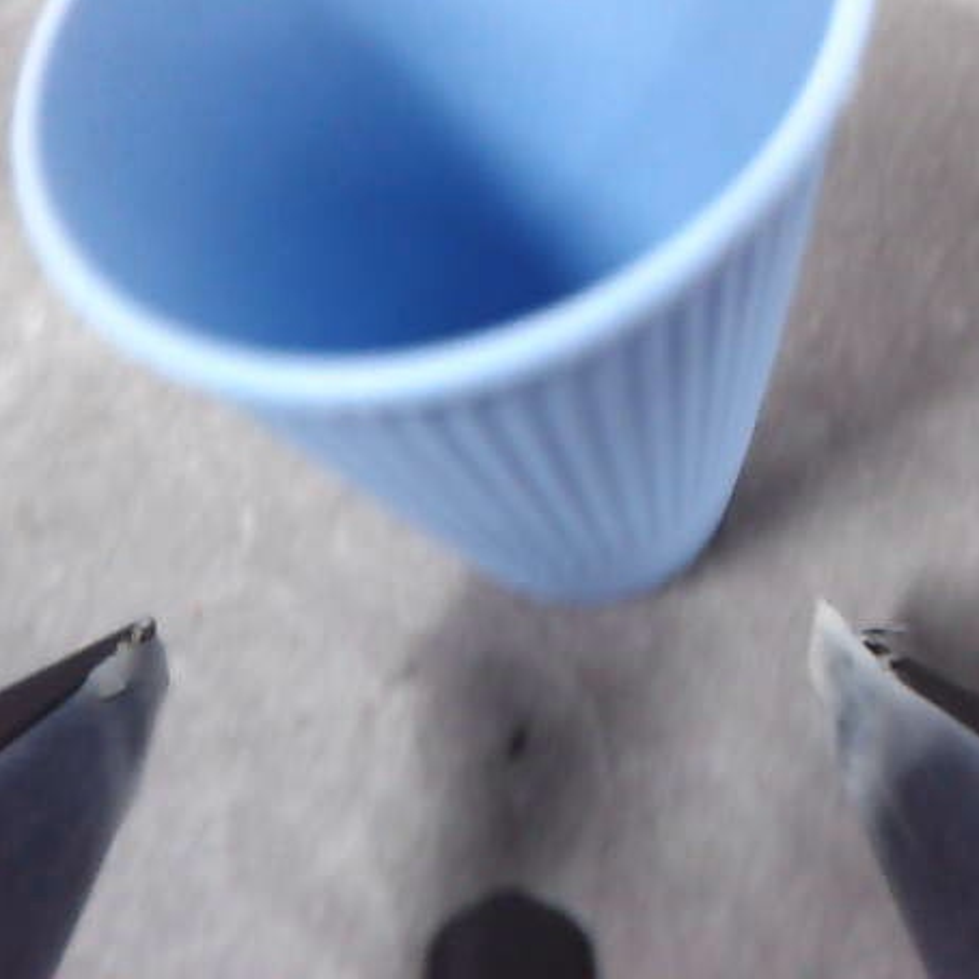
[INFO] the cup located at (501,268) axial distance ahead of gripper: 56 mm
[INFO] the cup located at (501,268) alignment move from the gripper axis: right 1 mm, up 42 mm
